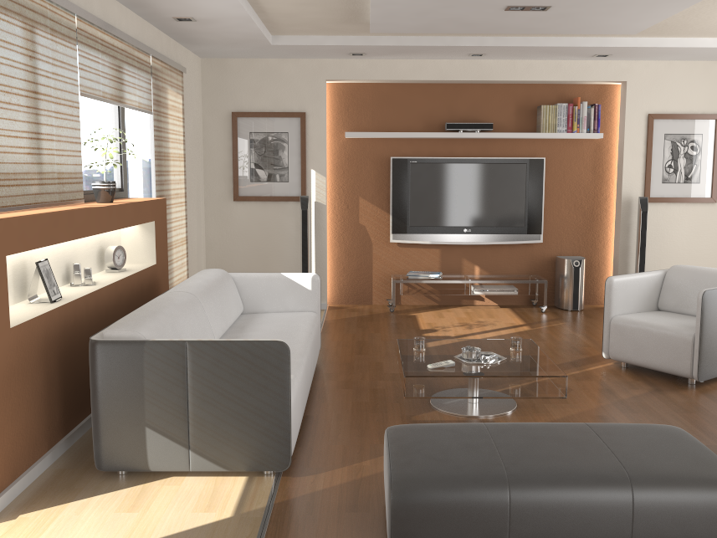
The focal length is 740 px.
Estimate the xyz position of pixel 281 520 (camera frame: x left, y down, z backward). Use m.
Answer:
(0.31, 1.02, -3.03)

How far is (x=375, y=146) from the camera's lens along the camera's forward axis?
768 centimetres

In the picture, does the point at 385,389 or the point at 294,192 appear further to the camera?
the point at 294,192

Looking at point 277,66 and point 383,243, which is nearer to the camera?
point 277,66

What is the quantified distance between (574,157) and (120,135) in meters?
4.53

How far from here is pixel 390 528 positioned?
2631mm

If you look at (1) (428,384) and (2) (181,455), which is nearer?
(2) (181,455)

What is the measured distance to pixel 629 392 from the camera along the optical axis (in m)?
4.75

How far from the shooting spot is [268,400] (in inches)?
132

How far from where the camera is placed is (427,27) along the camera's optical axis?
5684 millimetres

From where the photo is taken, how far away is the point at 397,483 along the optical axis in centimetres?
264

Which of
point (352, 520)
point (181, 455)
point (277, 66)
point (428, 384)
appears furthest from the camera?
point (277, 66)

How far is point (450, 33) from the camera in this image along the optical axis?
5.92 m

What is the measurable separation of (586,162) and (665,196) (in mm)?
851

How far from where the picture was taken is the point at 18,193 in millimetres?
3484

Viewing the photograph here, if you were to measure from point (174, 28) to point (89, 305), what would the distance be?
2647 mm

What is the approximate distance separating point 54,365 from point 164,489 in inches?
35.3

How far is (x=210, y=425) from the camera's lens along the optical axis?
3365 millimetres

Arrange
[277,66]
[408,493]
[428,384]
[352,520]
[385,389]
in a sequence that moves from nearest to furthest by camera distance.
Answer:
[408,493] < [352,520] < [428,384] < [385,389] < [277,66]

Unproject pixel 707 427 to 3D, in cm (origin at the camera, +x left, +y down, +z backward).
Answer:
(-194, 88, -409)

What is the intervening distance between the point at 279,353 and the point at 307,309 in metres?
2.18

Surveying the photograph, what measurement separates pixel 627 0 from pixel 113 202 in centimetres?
357

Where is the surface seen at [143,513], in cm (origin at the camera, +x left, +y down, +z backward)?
(89, 101, -310)
